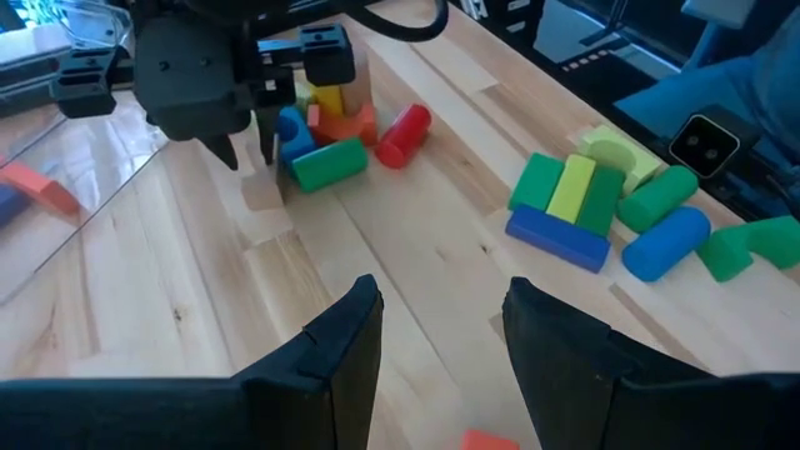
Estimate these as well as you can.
[request] Is the green cylinder located at (645, 206) rightward of where the gripper currently is?
A: No B: Yes
[reply] B
[request] I need to center on the red cylinder located at (401, 141). Shift left or right?
A: right B: left
[reply] B
[request] How much farther forward along the tool axis is the red cylinder located at (401, 141) than the fingertips?
A: 0.442 m B: 0.157 m C: 0.264 m
[reply] C
